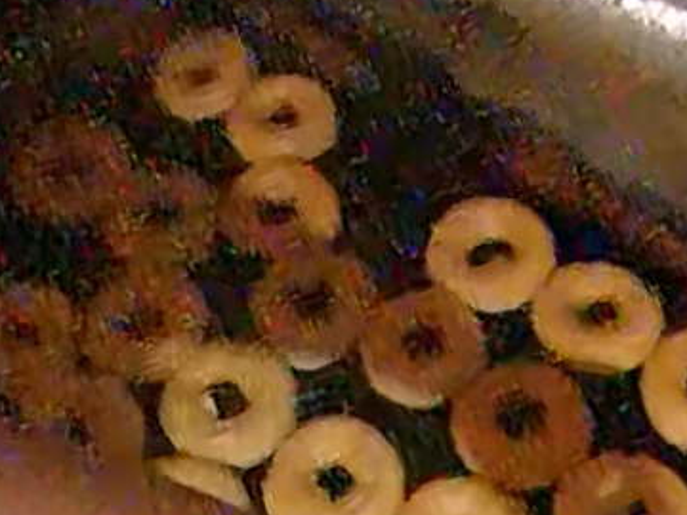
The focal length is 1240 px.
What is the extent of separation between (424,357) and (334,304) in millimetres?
74

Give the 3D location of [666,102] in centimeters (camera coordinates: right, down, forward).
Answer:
(22.5, -10.8, 84.3)

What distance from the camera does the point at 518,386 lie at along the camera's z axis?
2.816 ft

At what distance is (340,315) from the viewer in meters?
0.878

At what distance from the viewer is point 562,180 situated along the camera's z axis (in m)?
0.875

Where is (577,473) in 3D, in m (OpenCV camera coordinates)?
(0.147, 0.134, 0.788)

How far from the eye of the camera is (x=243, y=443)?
851 millimetres

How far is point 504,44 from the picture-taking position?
2.776ft

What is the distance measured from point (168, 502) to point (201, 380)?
0.085m

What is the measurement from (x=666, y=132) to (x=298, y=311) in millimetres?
286

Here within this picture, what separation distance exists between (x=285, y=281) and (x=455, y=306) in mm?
127

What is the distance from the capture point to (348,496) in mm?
807

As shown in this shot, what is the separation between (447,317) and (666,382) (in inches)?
6.59

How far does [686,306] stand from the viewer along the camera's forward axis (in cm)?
84.3

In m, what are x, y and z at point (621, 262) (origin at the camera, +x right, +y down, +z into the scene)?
(0.197, 0.003, 0.872)

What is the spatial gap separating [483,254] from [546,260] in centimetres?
4.5

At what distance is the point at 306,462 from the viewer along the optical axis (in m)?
0.820

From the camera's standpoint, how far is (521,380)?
85.6 cm
